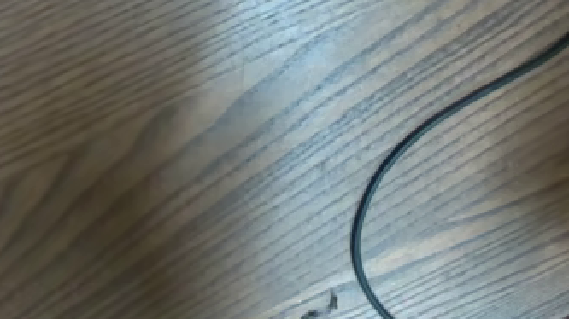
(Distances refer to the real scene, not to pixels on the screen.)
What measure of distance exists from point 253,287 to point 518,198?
15.3 centimetres

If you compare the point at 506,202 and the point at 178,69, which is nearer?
the point at 178,69

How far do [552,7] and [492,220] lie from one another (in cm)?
11.8

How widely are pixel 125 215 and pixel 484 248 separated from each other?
194 millimetres

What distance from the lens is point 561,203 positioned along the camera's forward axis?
1.008 feet

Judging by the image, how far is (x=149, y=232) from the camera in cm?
28.6

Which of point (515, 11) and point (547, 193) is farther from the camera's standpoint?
point (547, 193)

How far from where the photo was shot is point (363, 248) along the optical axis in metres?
0.30

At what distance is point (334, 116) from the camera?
285mm

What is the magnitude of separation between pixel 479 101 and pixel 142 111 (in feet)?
0.57

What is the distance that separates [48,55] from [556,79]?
0.26m

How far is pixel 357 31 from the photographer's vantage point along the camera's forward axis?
10.93 inches

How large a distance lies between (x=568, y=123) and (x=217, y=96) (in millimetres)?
190

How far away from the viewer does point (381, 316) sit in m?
0.31

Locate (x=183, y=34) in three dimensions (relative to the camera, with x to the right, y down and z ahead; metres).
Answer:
(-0.048, -0.060, 0.269)

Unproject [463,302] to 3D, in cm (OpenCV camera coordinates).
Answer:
(10.2, 8.2, 31.3)

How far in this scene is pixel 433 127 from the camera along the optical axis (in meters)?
0.29

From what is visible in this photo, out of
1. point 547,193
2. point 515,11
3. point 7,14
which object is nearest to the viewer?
point 7,14

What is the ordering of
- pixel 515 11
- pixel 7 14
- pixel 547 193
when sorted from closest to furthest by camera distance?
pixel 7 14 → pixel 515 11 → pixel 547 193

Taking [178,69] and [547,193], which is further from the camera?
[547,193]

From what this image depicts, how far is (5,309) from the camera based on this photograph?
285 mm

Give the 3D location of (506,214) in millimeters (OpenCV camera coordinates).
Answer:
(124, 30, 305)

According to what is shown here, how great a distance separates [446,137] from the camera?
29.3 cm
